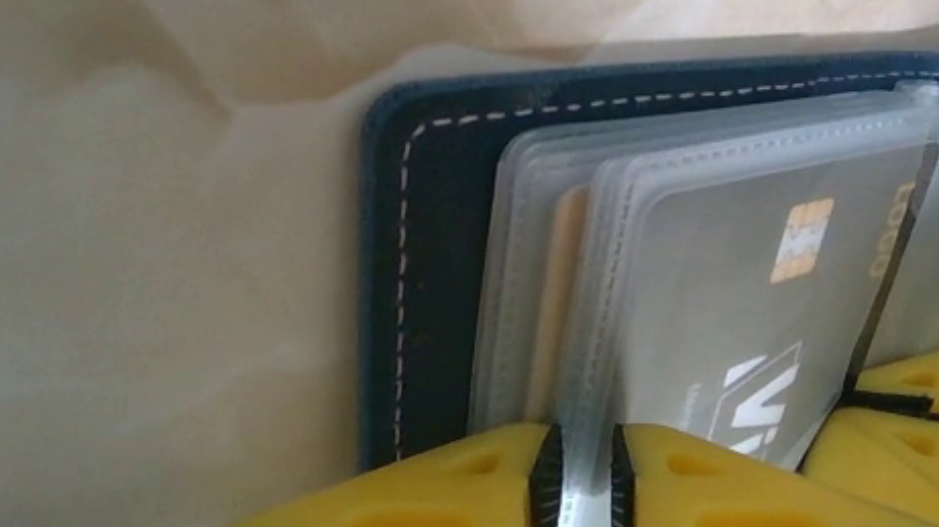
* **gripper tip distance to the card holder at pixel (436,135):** 4.5 cm
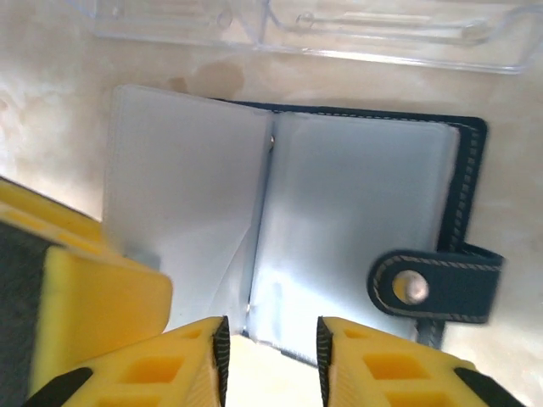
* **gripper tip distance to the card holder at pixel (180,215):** 4.5 cm
